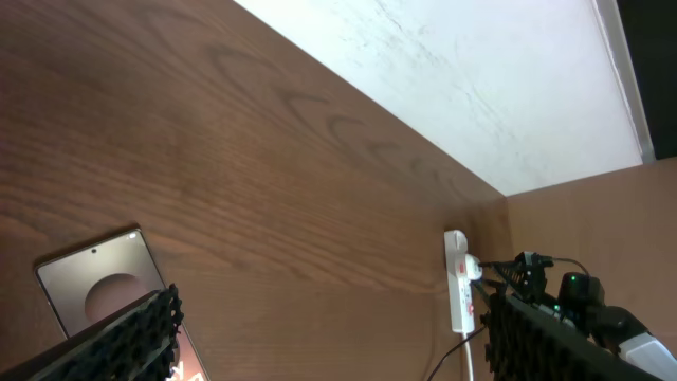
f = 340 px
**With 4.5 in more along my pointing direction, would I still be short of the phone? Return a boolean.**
true

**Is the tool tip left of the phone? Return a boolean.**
false

